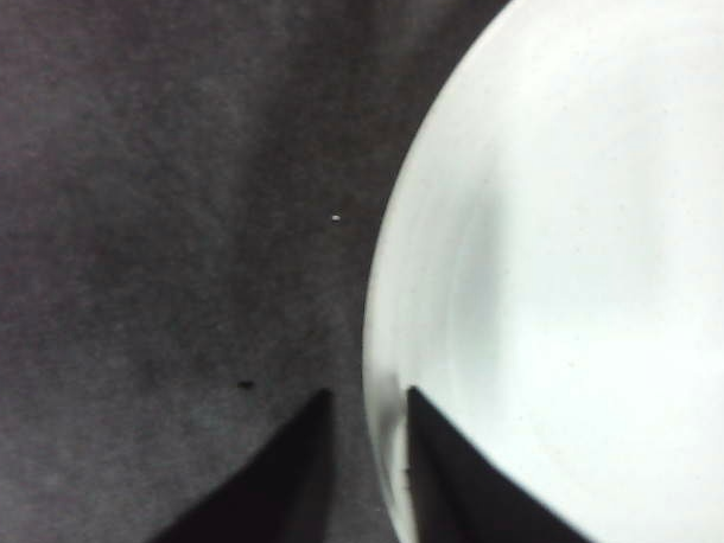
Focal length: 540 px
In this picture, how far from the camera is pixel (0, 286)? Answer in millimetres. Around 129 millimetres.
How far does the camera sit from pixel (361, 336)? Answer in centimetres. Somewhere near 14.0 centimetres.
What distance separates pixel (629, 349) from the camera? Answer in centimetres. It's 14.0 centimetres away.
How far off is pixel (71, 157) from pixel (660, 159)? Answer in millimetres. 143 millimetres
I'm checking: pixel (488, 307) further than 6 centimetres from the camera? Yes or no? yes
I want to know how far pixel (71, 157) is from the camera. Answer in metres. 0.128 metres from the camera.
